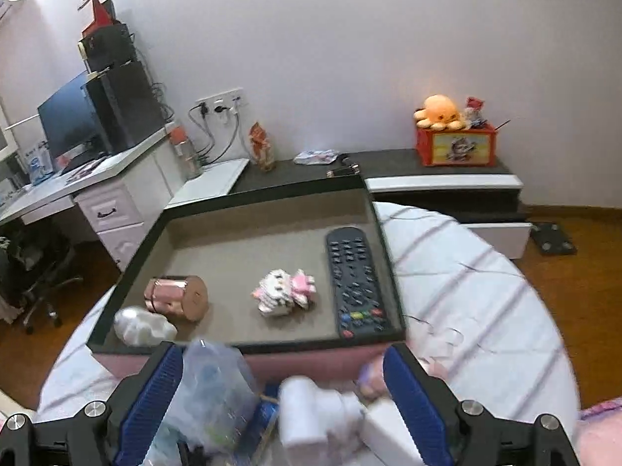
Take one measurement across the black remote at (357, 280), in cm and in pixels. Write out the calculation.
Actual span ~ 4.1 cm
Opposite edges: (333, 287), (375, 276)
Span in pixels = sqrt((375 - 333)**2 + (287 - 276)**2) = 43 px
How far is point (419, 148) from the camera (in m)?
1.12
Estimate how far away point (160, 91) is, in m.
1.21
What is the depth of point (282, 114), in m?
1.23
